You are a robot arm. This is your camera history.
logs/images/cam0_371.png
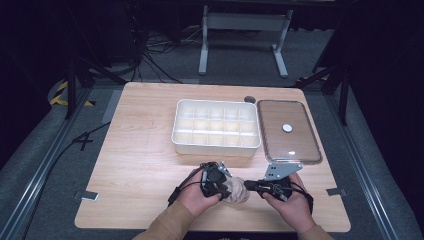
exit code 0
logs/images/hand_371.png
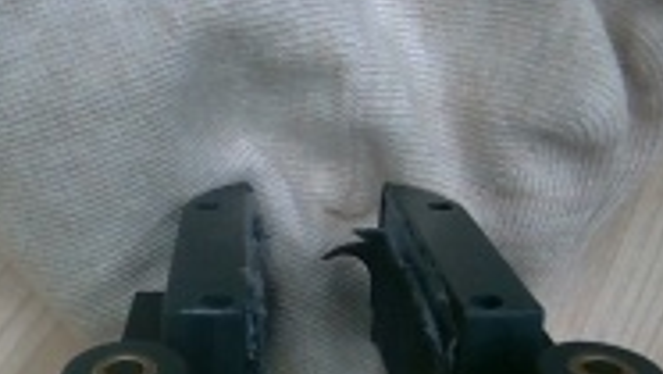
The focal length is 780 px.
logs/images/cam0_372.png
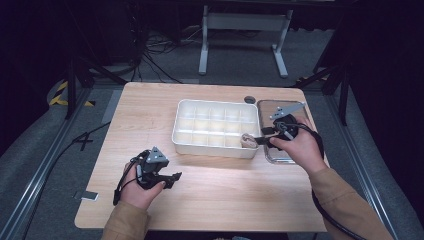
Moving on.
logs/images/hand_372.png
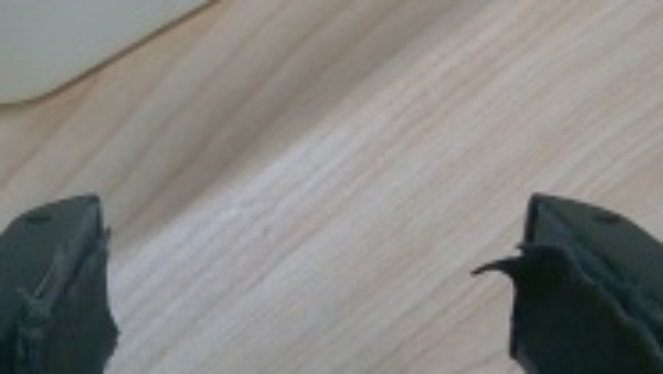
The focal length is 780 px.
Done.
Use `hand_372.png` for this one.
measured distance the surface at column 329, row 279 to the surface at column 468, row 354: 1.3 inches.
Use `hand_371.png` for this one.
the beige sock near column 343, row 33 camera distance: 4.3 inches.
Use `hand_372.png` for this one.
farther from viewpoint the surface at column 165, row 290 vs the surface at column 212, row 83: The surface at column 212, row 83.
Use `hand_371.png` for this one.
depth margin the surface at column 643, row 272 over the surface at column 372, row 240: 1.4 inches.
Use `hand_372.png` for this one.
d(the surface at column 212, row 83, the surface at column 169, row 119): 0.6 inches.
